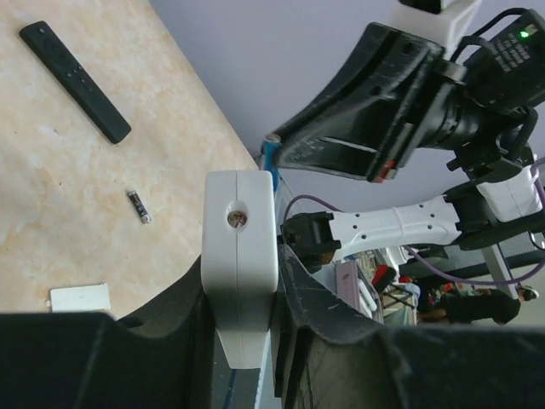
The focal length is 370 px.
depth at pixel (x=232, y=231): 4 inches.
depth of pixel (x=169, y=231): 19 inches.
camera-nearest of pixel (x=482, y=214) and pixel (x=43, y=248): Pixel (x=43, y=248).
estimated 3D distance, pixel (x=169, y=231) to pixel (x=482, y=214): 18 inches.
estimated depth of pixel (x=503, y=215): 20 inches.
